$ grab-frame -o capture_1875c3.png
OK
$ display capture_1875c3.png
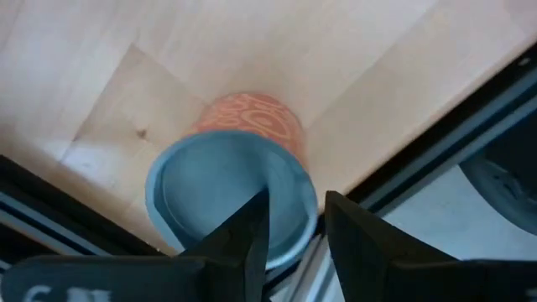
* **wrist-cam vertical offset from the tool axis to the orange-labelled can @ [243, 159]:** 18 mm up.
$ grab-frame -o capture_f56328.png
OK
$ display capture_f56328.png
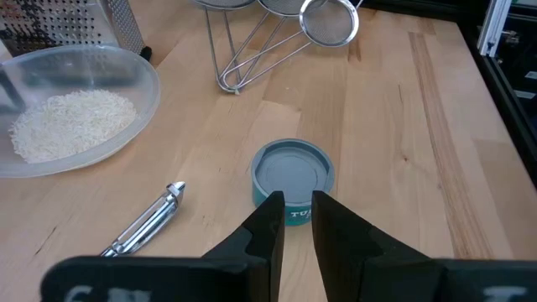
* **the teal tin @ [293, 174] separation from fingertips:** 107 mm.
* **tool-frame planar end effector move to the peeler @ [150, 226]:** 99 mm left, 63 mm down.
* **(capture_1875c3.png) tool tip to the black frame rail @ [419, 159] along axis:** 47 mm.
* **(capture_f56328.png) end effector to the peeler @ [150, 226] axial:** 73 mm.
